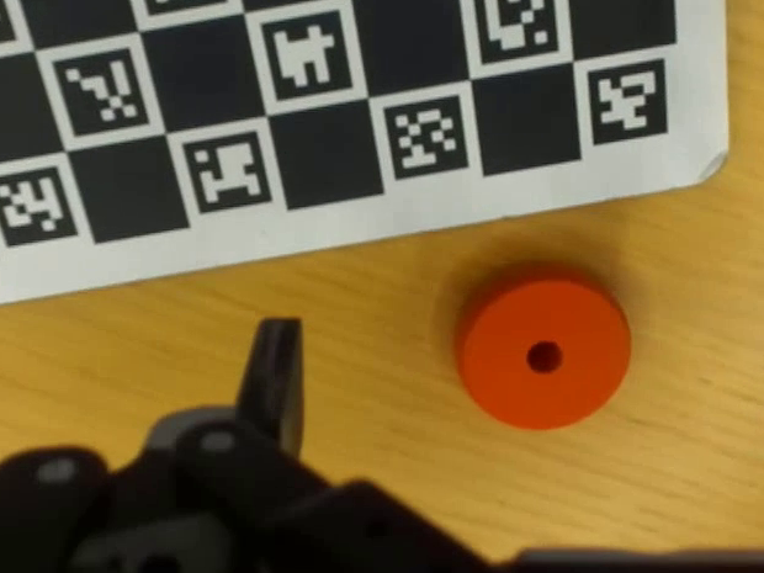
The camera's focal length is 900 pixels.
Tell me how wide the orange disc at pixel x=546, y=330 is.
(A) 37 mm
(B) 4 mm
(C) 9 mm
(D) 18 mm
(A) 37 mm
Estimate the camera's range to the checkered board at pixel x=47, y=35.
(A) 169 mm
(B) 352 mm
(A) 169 mm
what depth is the orange disc at pixel x=546, y=330 at
(A) 382 mm
(B) 270 mm
(C) 191 mm
(D) 541 mm
(C) 191 mm
